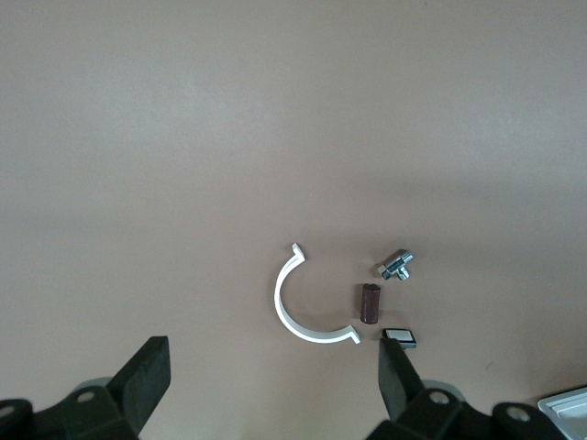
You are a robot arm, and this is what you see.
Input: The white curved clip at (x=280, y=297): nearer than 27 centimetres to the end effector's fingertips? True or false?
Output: false
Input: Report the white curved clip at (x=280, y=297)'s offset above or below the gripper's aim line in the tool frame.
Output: 10.1 centimetres down
